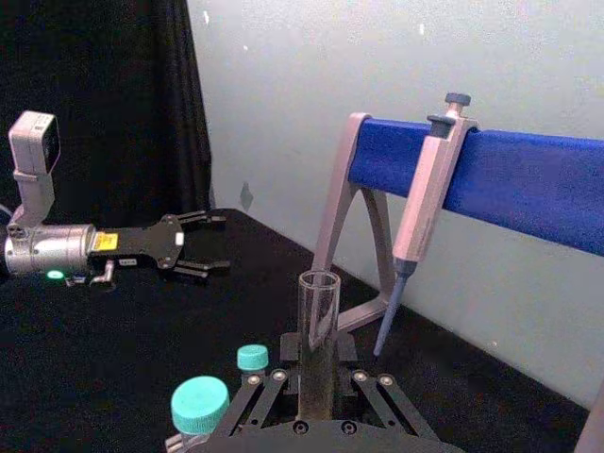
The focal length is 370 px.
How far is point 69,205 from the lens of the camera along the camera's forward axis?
0.92 metres

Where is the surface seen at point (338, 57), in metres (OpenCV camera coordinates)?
(0.057, -0.249, 0.543)

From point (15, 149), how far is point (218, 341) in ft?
0.96

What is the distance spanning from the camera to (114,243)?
407 mm

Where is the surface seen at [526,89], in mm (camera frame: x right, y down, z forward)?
(216, -131, 350)

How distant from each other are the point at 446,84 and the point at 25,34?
86.8cm

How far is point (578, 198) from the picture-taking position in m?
0.23

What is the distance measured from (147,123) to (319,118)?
56.3 cm

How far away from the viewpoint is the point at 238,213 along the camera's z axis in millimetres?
912

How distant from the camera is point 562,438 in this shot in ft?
1.08

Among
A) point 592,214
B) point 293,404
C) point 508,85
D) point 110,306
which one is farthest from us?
point 110,306

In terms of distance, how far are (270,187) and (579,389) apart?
599 millimetres

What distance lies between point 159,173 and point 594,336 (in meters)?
0.98

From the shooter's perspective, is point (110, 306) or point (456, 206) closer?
point (456, 206)

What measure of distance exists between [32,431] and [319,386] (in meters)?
0.34

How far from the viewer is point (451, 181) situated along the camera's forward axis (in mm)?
299

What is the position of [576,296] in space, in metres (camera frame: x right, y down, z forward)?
(0.266, 0.067, 0.354)

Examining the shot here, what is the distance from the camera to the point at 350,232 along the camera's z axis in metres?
0.61

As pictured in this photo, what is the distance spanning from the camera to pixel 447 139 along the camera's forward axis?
280mm

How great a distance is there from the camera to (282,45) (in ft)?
2.12

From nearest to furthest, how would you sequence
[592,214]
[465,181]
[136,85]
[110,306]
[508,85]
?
[592,214]
[465,181]
[508,85]
[110,306]
[136,85]
